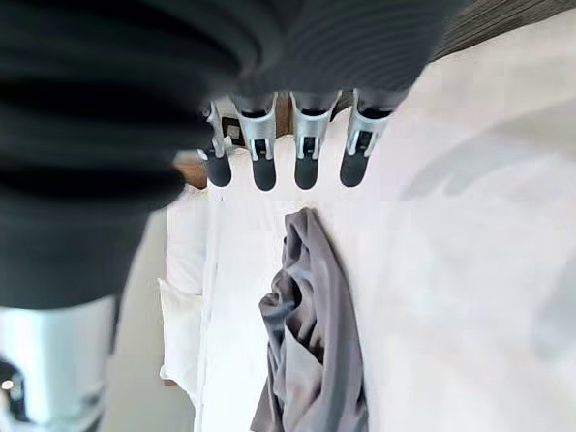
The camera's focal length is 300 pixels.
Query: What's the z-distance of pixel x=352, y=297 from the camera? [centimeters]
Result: about 31.2 centimeters
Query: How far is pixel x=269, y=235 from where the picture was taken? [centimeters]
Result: about 57.8 centimeters
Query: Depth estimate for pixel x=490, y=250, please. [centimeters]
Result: about 19.7 centimeters
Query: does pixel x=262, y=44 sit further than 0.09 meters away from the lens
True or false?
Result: false
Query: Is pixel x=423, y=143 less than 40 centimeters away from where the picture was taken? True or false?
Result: true
